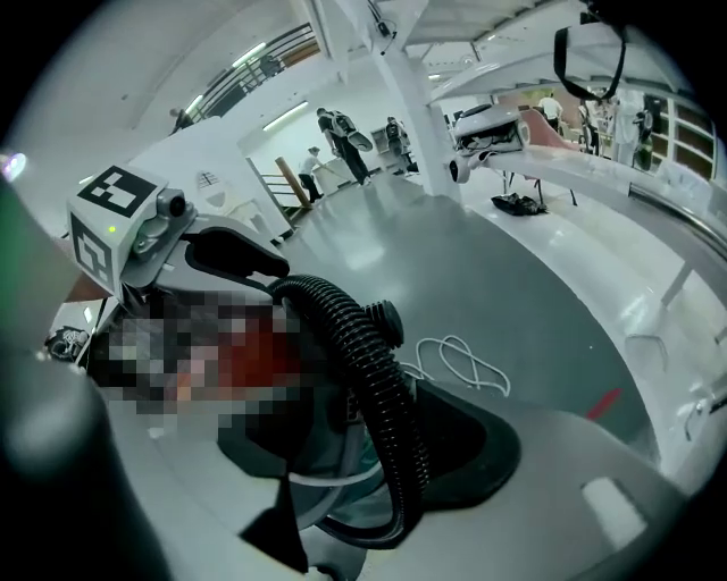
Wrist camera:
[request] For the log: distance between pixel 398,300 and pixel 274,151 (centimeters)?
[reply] 513.5cm
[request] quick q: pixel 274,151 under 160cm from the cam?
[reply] no
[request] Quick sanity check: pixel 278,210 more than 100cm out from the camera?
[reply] yes
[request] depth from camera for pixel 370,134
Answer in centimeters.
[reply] 346.3cm
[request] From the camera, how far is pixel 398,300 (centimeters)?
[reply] 68.0cm
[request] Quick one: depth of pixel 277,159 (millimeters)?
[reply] 2767mm
